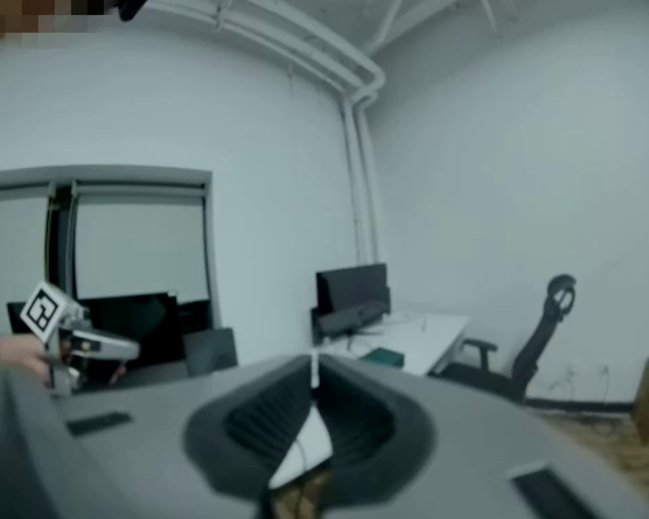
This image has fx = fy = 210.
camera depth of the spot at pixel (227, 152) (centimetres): 97.1
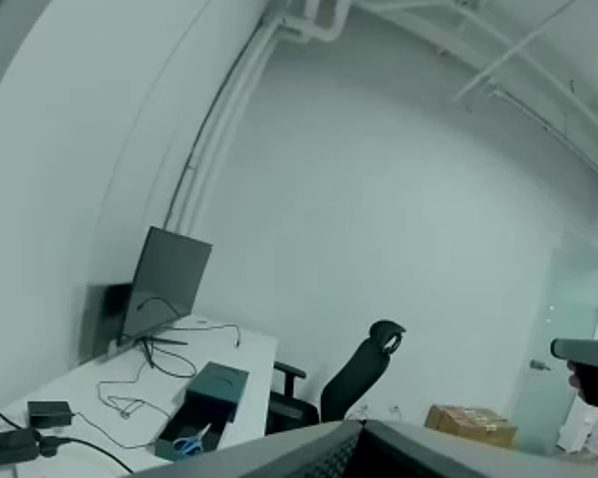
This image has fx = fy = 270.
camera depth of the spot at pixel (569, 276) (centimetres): 192.7
